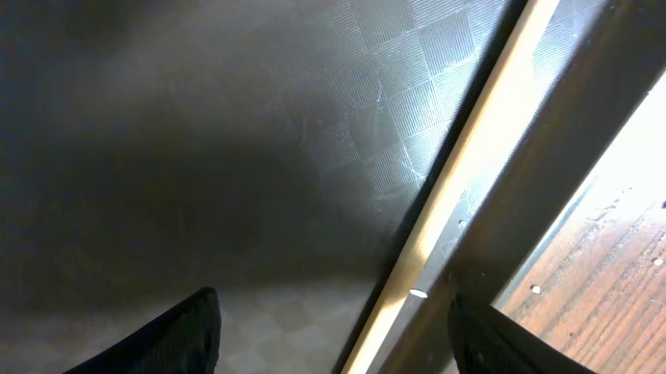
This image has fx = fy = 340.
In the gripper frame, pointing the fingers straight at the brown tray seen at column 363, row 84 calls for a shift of 0.008 m to the right and 0.058 m up.
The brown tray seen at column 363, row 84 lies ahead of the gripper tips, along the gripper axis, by 0.019 m.
